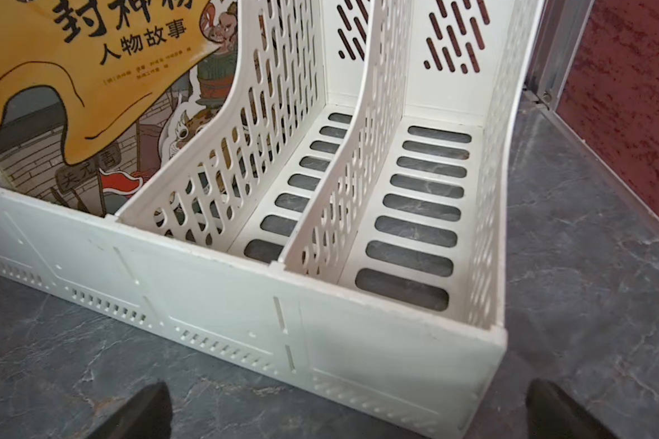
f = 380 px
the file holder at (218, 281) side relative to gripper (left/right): Left.
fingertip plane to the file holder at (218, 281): 62 mm.
